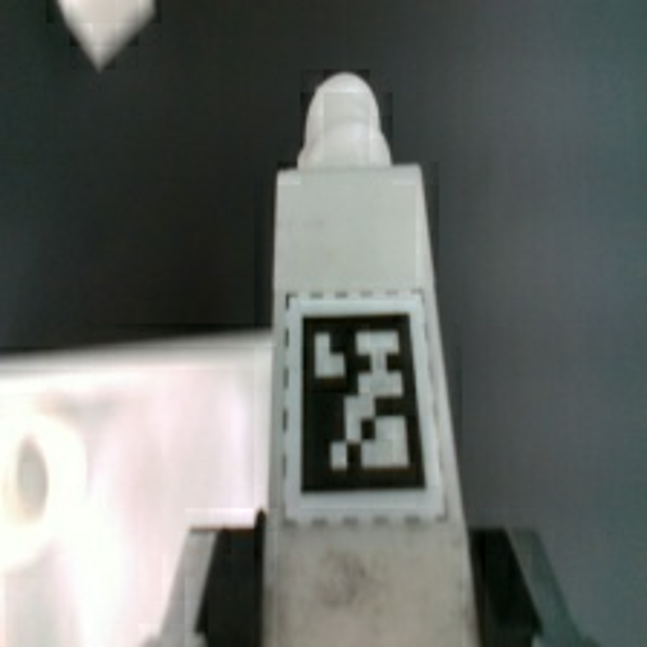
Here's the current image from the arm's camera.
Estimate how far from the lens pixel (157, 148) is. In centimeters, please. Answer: 20.8 cm.
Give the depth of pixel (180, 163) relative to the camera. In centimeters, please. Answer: 20.8 cm.
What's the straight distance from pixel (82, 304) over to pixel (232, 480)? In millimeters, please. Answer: 79 mm.
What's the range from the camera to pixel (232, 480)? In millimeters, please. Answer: 203 mm.
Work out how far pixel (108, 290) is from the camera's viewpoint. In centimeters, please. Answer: 20.3 cm.
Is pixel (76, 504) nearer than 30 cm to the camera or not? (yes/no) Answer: Yes.
